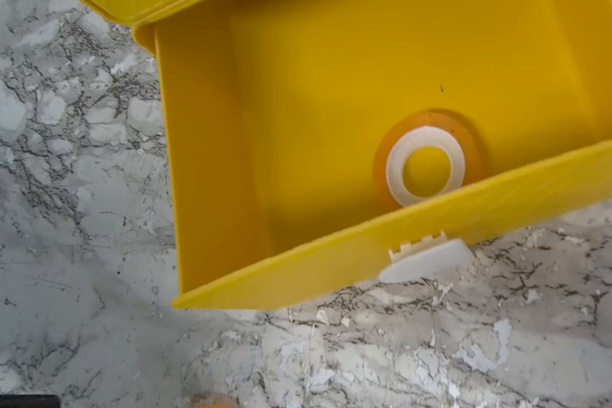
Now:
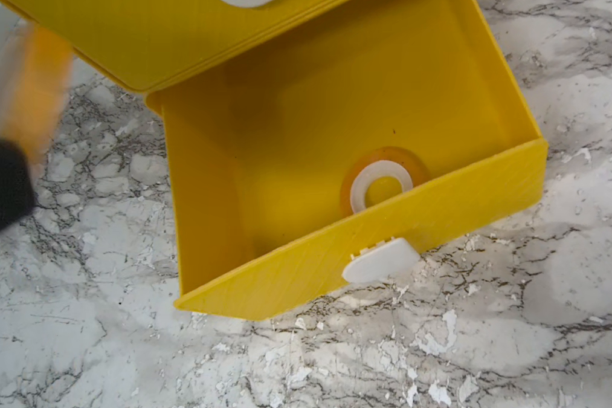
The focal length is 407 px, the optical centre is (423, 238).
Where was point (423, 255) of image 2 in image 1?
[474, 250]
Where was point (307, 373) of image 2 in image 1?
[330, 377]
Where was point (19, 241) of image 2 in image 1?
[9, 191]
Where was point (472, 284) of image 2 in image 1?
[533, 290]
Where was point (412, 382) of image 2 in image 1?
[454, 401]
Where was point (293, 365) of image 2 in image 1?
[313, 365]
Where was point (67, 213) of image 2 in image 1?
[59, 163]
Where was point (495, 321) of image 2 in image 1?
[560, 339]
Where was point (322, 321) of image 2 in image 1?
[347, 316]
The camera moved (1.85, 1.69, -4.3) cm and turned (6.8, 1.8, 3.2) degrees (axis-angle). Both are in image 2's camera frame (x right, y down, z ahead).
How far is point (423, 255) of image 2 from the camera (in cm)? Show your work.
Match in image 1: (474, 250)
Lens distortion: small
Without the rotation = (474, 250) rotated by (-6.8, -1.8, -3.2) degrees = (463, 296)
Disparity in y = 296 - 255 = 41 px
Pixels from centre = 296 - 238 = 58 px
Depth = (focal length * move down - pixels from centre * move ahead) / disparity = (407 * 1.69 - 58 * (-4.3)) / 41 = (687.83 - (-249.4)) / 41 = 937.23 / 41 = 22.9 cm
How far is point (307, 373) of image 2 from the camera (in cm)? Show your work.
Match in image 1: (330, 377)
Lens distortion: small, but non-square pixels can throw off triangulation
Estimated depth ≈ 23.1 cm
